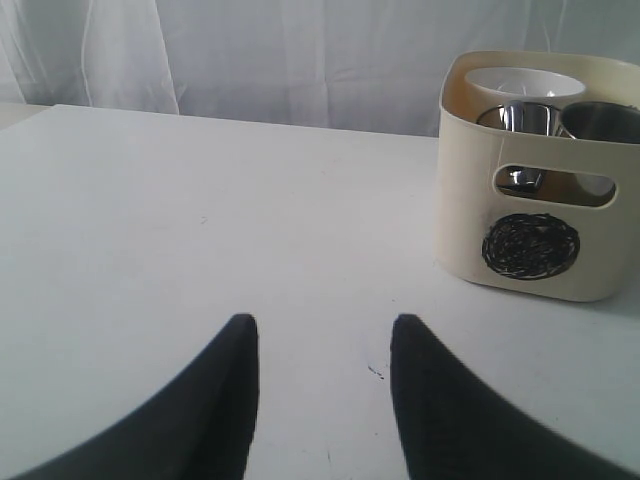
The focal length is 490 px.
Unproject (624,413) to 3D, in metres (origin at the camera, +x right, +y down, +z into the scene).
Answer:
(0.207, 0.132, 0.336)

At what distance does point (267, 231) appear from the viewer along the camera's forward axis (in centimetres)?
53.4

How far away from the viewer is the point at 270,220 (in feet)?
1.820

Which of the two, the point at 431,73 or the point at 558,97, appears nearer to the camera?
the point at 558,97

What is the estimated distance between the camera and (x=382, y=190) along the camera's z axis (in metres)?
0.616

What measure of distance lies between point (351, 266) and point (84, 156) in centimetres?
44.3

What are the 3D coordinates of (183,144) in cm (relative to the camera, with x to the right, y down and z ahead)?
(-20.1, -11.0, 73.8)

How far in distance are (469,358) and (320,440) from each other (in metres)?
0.109

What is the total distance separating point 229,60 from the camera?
840 millimetres

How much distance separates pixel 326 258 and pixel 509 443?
0.424m

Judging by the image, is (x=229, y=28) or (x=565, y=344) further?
(x=229, y=28)

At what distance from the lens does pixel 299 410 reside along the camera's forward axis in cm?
33.1

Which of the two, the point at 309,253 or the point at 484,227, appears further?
the point at 309,253

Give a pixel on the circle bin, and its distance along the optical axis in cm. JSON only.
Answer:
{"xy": [466, 200], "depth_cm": 42.3}

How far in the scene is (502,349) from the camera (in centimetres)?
38.4

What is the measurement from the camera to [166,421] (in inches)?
2.91

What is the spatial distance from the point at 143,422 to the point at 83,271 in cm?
44.0

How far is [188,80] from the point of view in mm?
869
